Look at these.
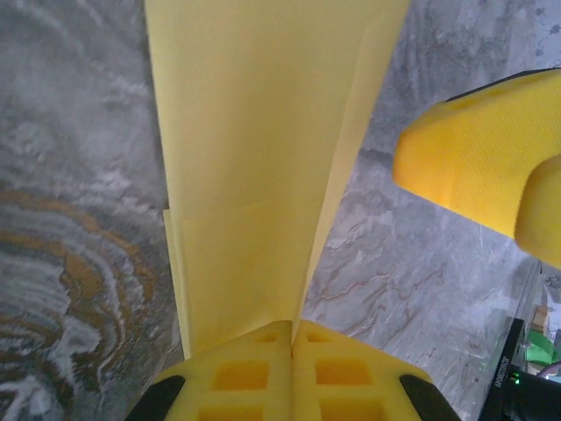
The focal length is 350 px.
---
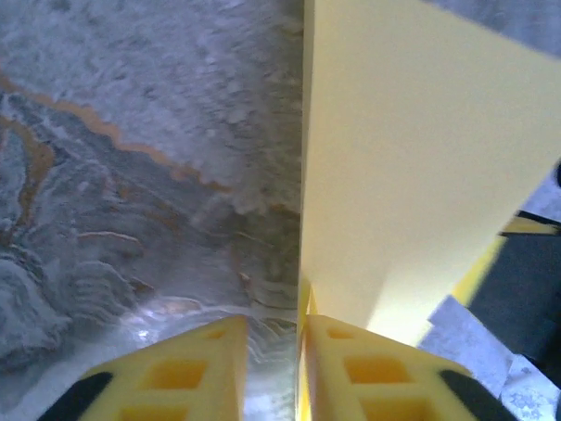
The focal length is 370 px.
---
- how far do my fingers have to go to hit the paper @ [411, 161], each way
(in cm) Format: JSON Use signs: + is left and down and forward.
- {"left_cm": -5.6, "down_cm": -2.2, "forward_cm": 7.1}
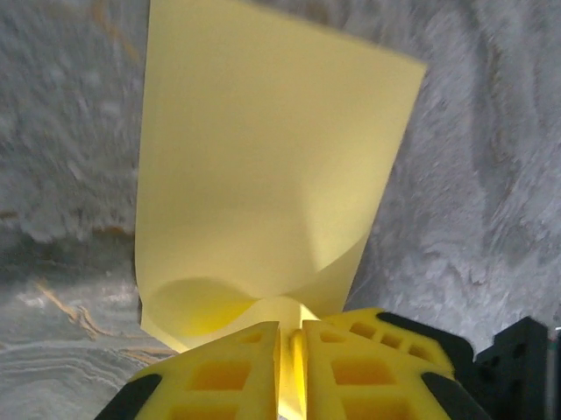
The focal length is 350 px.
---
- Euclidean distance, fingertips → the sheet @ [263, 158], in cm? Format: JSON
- {"answer_cm": 5.7}
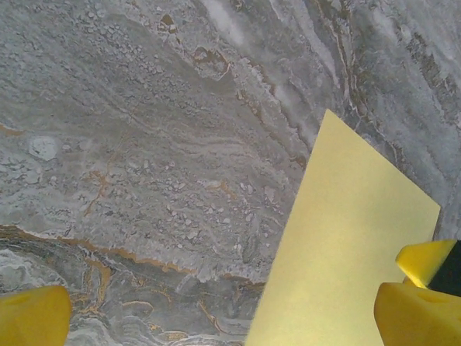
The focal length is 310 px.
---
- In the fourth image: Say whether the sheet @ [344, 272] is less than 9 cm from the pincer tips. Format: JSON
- {"answer": false}
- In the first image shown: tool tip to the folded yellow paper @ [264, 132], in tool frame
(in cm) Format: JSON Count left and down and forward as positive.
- {"left_cm": 0.7, "down_cm": -5.0, "forward_cm": 2.8}
